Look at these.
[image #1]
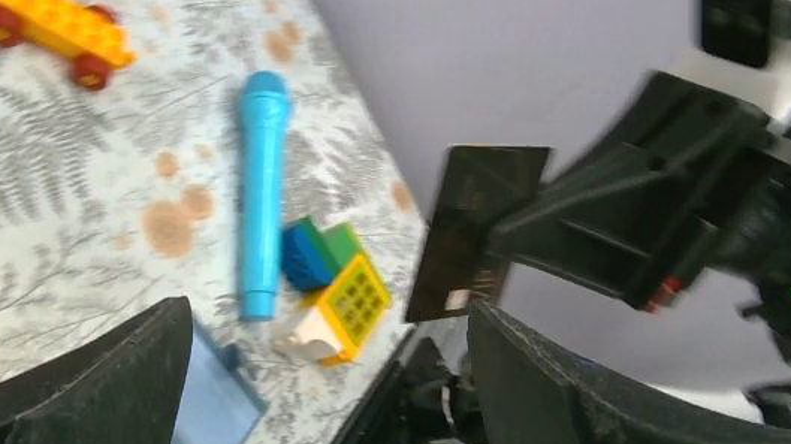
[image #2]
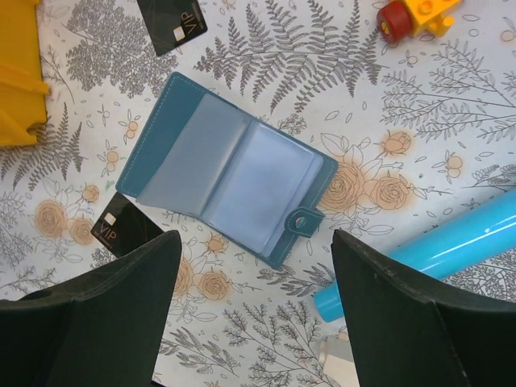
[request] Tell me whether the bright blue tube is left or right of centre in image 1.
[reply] left
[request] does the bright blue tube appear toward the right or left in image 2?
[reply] right
